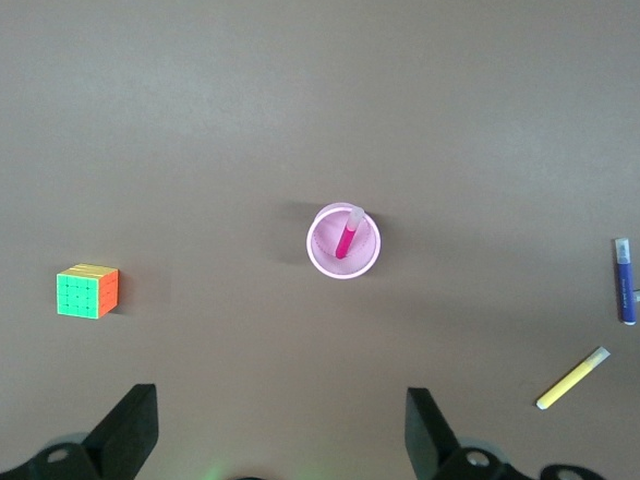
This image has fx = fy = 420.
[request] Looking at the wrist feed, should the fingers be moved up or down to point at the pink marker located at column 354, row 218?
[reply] Up
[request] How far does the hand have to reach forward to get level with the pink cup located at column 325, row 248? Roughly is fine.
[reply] 44 centimeters
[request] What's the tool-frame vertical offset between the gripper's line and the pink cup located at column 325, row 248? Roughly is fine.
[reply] 3 centimeters up
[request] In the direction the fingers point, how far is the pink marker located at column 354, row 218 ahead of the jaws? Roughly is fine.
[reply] 36 centimeters
